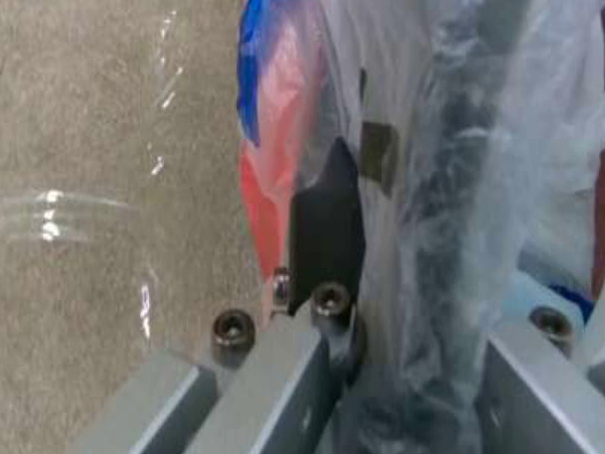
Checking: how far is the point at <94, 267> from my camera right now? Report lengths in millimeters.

The point at <94, 267> sits about 398 millimeters away.

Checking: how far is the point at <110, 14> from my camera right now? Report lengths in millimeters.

The point at <110, 14> sits about 426 millimeters away.

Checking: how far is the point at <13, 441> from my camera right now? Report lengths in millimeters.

The point at <13, 441> sits about 375 millimeters away.

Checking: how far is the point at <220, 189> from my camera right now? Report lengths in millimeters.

The point at <220, 189> sits about 418 millimeters away.

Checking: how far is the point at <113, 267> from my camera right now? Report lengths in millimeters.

The point at <113, 267> sits about 400 millimeters away.

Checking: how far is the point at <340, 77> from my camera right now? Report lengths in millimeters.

The point at <340, 77> sits about 121 millimeters away.

